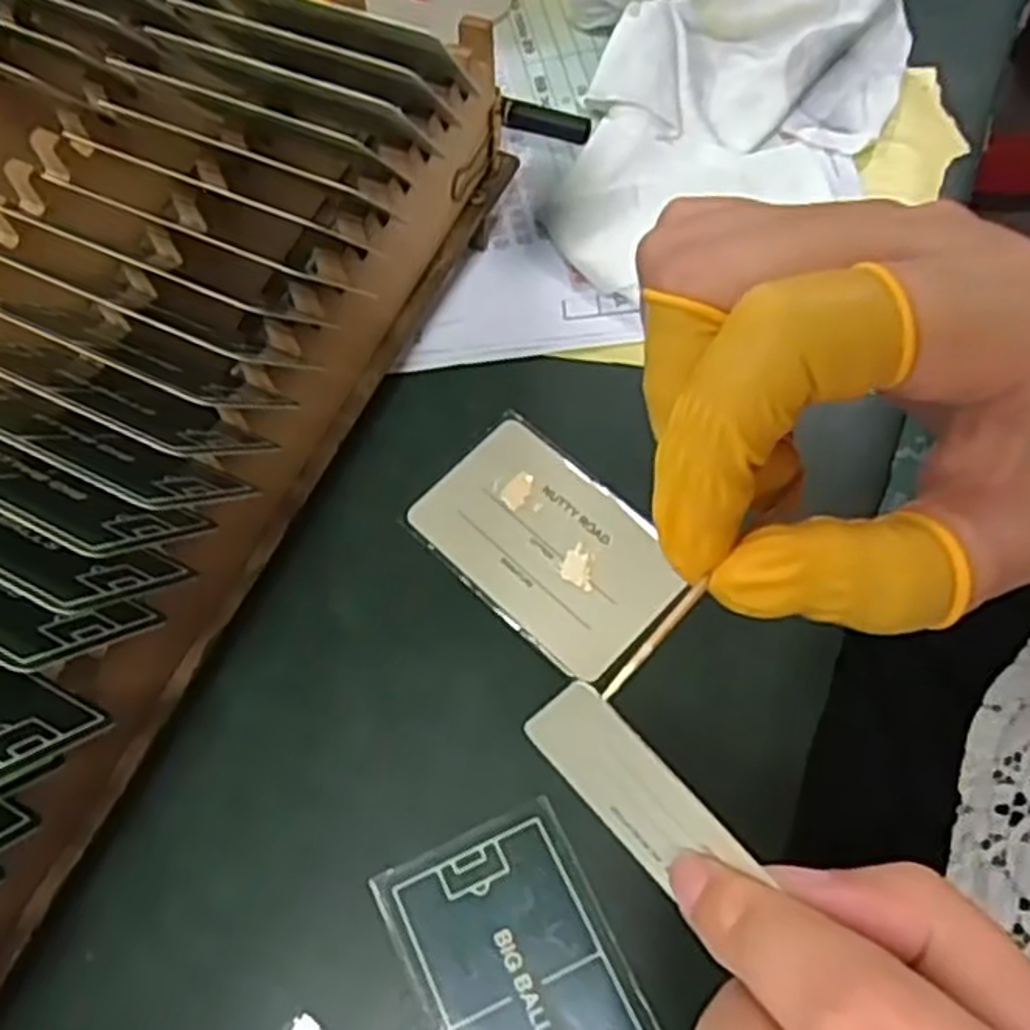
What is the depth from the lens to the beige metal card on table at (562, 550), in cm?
30.8
